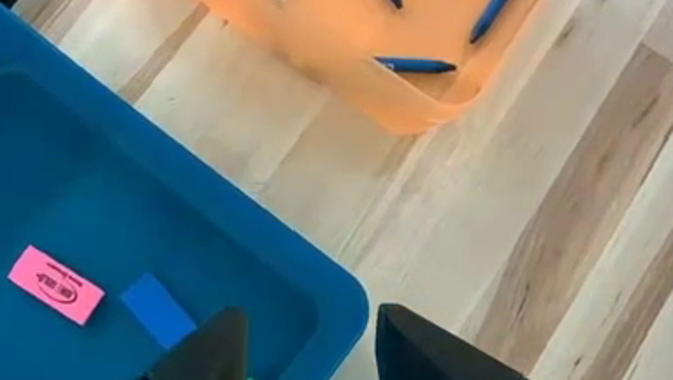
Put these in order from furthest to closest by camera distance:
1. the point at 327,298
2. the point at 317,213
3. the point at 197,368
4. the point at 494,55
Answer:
the point at 494,55 > the point at 317,213 > the point at 327,298 > the point at 197,368

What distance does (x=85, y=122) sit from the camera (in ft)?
1.02

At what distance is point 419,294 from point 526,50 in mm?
164

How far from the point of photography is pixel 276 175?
0.32 m

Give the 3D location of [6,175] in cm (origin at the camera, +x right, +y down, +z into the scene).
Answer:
(-18.4, -0.9, 29.8)

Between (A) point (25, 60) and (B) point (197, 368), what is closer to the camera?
(B) point (197, 368)

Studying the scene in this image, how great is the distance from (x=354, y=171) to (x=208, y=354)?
25.6 centimetres

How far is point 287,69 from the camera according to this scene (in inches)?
13.38

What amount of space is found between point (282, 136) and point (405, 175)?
74 mm

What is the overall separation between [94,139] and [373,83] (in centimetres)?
15.7

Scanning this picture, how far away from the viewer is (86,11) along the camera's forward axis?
0.33 m

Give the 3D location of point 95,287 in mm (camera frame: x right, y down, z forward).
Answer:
(-126, 51, 282)

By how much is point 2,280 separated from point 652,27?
1.356ft

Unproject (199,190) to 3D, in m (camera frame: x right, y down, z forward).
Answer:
(-0.073, 0.001, 0.298)

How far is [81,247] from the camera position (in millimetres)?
296

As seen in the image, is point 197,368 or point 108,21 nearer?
point 197,368

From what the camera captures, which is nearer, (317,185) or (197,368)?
(197,368)

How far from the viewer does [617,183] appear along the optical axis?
35.4 cm

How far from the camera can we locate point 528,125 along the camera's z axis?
35.4cm

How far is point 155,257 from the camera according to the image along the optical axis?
30.1 cm

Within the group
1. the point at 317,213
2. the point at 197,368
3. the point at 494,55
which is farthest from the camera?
the point at 494,55

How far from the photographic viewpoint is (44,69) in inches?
11.73

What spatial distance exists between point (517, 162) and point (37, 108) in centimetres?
27.8
